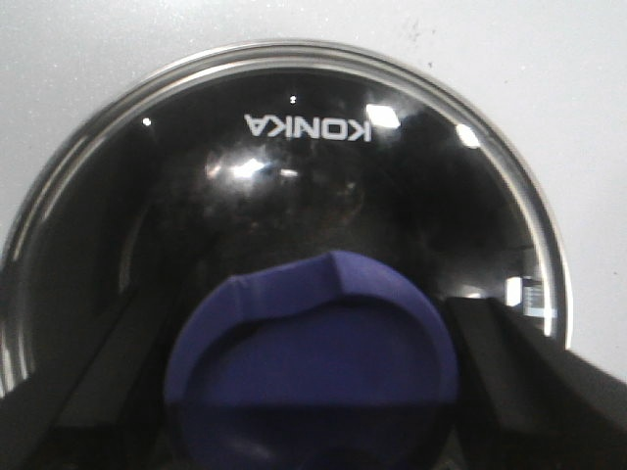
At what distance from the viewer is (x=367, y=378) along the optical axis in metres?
0.092

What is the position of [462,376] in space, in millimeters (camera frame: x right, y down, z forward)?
(29, 31, 93)

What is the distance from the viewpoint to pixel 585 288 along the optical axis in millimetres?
247

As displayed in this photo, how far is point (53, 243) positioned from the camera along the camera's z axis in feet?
0.464

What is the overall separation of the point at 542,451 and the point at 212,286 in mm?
83

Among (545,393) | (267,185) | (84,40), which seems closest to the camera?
(545,393)

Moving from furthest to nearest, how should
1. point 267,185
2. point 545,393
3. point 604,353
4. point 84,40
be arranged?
point 604,353 > point 84,40 > point 267,185 > point 545,393

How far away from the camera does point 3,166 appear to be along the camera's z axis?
8.55 inches

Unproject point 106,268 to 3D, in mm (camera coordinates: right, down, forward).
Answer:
(-61, 16, 142)

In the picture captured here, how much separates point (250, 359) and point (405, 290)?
0.032 metres

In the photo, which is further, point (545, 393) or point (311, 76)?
point (311, 76)

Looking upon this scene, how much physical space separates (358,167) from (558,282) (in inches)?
2.88

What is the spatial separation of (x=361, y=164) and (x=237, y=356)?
6.8 cm

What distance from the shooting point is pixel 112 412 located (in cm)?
7.3

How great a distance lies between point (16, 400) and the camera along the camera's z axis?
74 mm

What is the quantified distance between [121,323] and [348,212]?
2.59 inches

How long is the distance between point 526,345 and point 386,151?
6.8 cm

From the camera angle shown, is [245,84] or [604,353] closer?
[245,84]

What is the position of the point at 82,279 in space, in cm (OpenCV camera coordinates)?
(-6.8, 1.9, 14.2)

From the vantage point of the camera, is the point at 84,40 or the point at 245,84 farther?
the point at 84,40

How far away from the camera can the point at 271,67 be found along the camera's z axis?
13.7cm

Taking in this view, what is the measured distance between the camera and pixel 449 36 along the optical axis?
236mm

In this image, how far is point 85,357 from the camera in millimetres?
83
